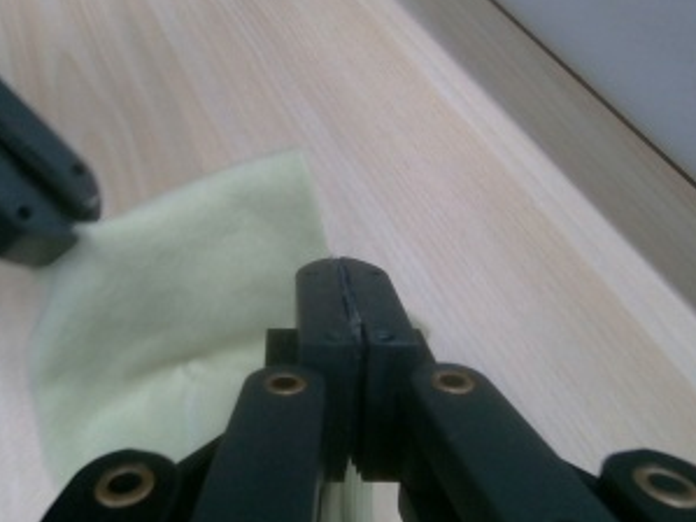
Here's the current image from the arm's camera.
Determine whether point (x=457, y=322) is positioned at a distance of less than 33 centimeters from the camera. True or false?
True
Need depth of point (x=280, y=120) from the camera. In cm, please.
19 centimeters or so.
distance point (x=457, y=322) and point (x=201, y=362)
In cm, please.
Straight line: 7 centimeters.
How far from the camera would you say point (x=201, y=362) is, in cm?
It's roughly 11 centimeters from the lens.
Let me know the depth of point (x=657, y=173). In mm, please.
Maybe 178 millimeters.
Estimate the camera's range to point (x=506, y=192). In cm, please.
Estimated at 17 centimeters.
